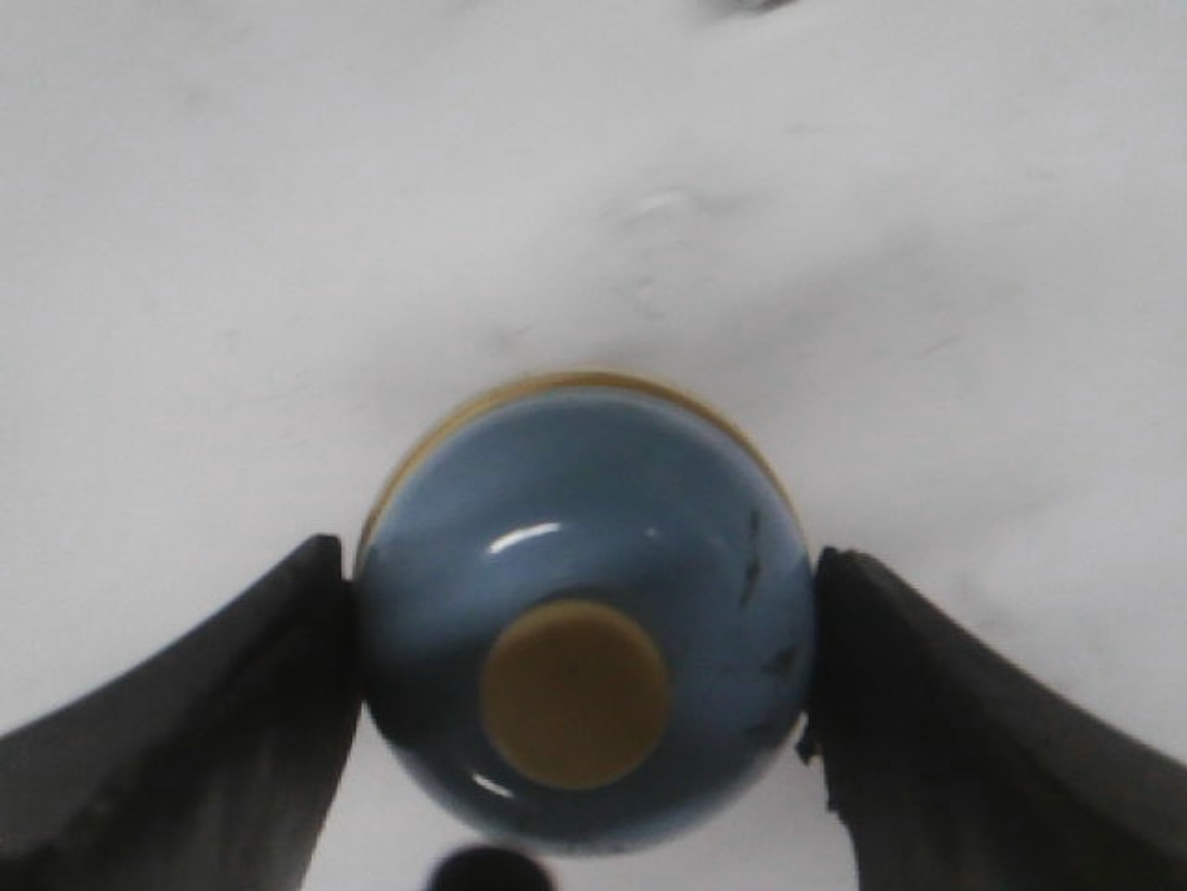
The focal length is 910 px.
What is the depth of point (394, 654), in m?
0.10
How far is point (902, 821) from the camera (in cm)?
9.4
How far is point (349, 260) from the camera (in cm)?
19.2
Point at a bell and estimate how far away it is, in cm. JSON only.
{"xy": [585, 639], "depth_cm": 9.4}
